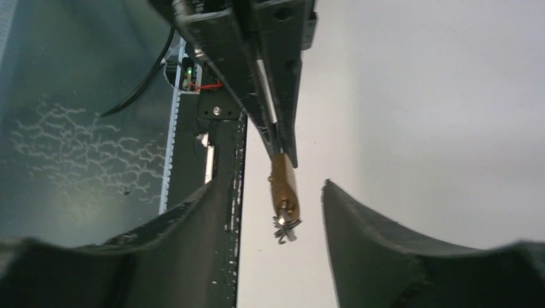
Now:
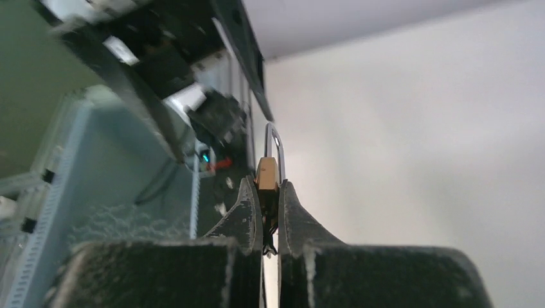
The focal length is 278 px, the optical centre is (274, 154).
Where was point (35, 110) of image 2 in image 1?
out of view
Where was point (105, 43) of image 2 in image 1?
moved
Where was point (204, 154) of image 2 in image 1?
[189, 68]
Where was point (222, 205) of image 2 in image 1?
[206, 136]
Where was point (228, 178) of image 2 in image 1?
[216, 108]
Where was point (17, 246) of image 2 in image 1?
out of view
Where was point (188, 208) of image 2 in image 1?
[164, 129]
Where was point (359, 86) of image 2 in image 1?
[386, 25]
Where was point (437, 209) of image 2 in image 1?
[425, 186]
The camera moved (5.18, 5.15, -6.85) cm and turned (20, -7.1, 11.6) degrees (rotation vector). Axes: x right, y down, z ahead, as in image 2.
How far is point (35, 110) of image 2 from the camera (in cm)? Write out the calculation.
Same point in image 1: out of view, so can't triangulate
Depth ≈ 120.1 cm
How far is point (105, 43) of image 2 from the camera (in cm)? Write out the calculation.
Same point in image 1: it moved, so can't triangulate
Depth ≈ 18.4 cm
